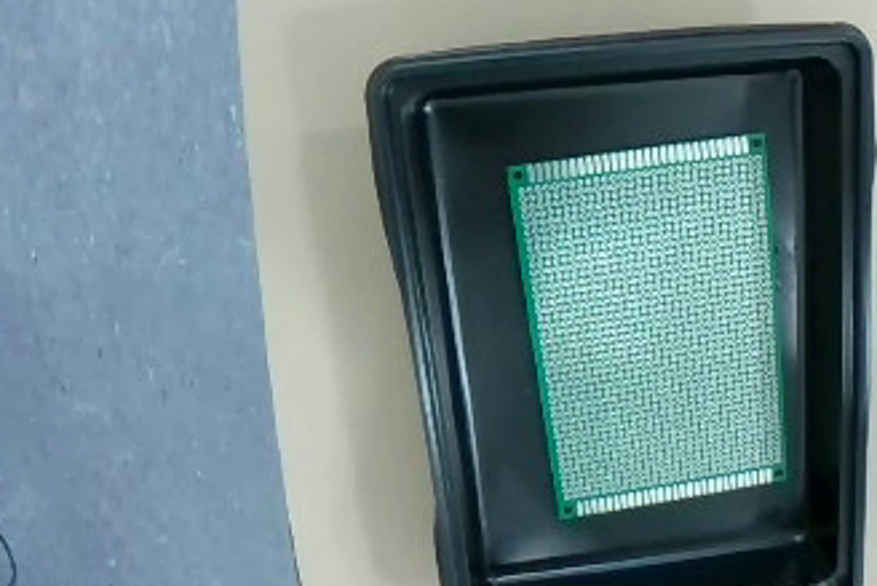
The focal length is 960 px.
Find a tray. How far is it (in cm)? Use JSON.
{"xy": [442, 375], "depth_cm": 27.2}
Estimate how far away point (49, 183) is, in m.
1.09
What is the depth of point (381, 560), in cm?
32.0
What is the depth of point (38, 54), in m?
1.04
